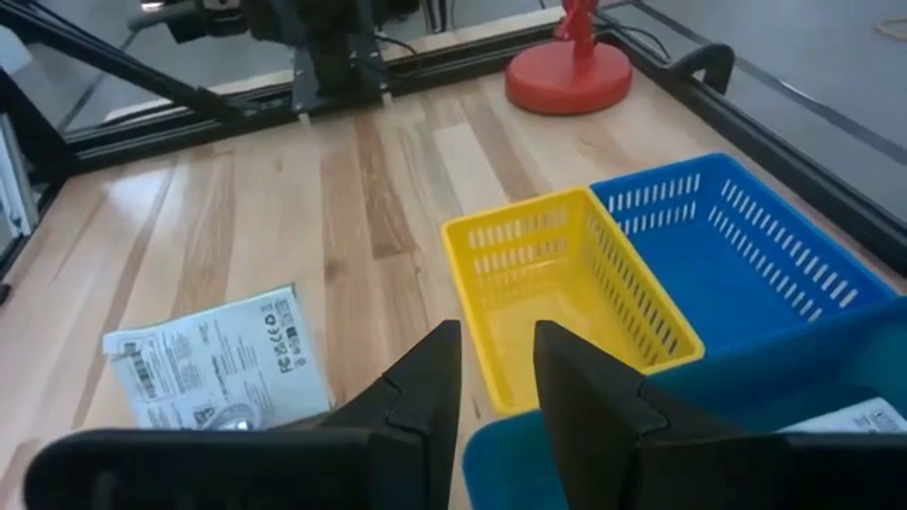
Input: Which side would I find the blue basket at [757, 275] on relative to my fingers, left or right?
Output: right
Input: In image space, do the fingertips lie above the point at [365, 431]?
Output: yes
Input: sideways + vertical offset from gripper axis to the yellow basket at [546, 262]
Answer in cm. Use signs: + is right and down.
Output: (6.0, 7.5)
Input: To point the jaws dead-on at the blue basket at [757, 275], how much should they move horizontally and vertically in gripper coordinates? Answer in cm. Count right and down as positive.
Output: (20.6, 7.2)
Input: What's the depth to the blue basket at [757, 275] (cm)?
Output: 32.9
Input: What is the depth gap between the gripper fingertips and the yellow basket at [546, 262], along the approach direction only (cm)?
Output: 24.2
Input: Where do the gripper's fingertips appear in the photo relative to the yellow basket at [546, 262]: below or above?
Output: below
